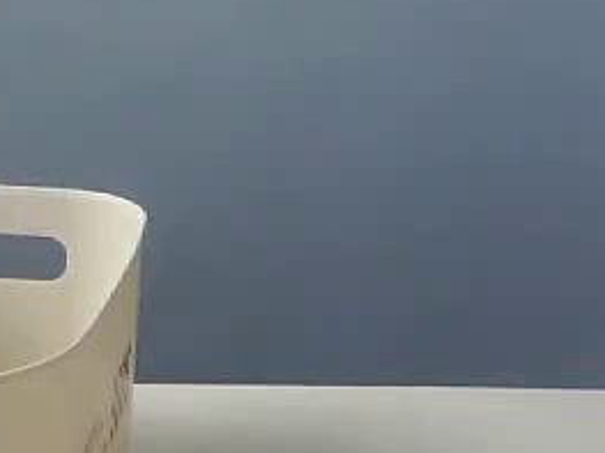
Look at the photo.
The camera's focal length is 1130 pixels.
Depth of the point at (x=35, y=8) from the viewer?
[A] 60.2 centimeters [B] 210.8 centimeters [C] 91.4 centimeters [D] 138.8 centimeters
C
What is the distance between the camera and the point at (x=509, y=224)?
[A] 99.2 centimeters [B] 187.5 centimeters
A
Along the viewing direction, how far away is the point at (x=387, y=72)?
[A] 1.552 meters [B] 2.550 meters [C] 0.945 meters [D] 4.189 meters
C
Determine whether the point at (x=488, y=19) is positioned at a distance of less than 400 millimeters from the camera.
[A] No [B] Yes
A
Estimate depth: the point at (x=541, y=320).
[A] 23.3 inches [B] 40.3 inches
B
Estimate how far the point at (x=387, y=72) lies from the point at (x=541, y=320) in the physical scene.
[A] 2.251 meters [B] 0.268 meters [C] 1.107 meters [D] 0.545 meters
B
